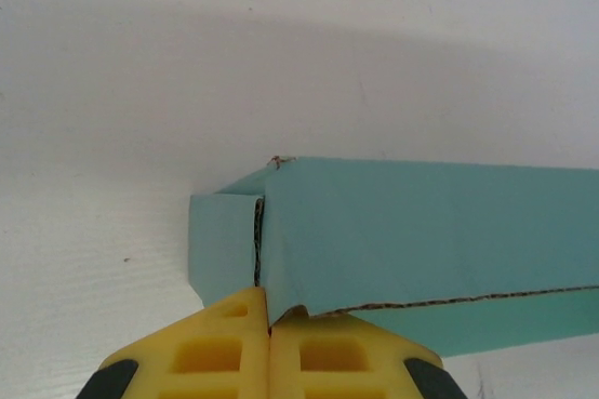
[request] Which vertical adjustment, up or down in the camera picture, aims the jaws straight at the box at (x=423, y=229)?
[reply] Head up to aim at the box at (x=423, y=229).
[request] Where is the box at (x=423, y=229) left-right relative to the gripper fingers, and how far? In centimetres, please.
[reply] Close to 3.0 centimetres right.
